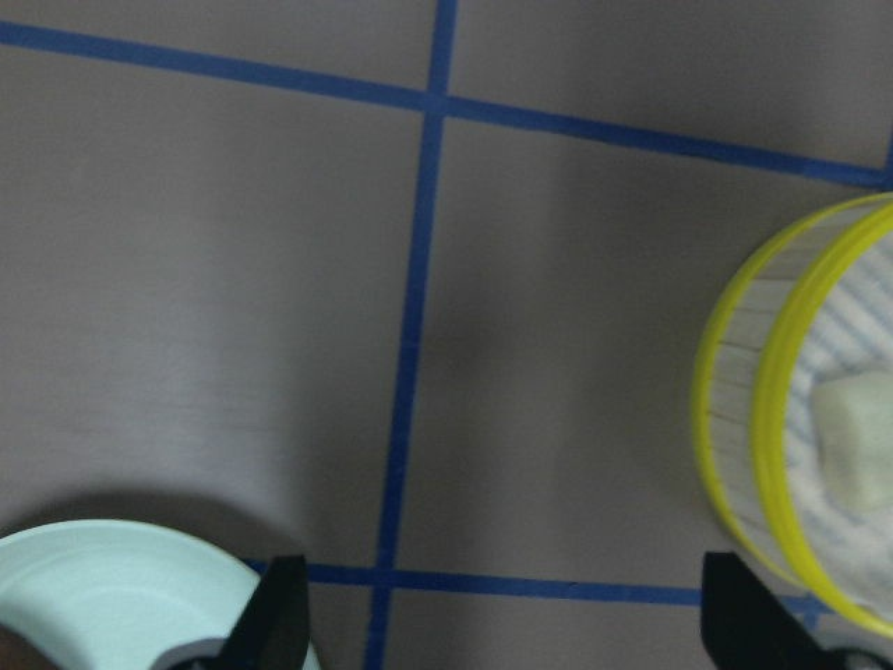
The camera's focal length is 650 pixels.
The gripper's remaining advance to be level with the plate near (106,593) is 0.146 m.
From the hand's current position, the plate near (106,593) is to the left.
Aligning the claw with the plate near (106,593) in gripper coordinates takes 0.180 m left and 0.084 m down.
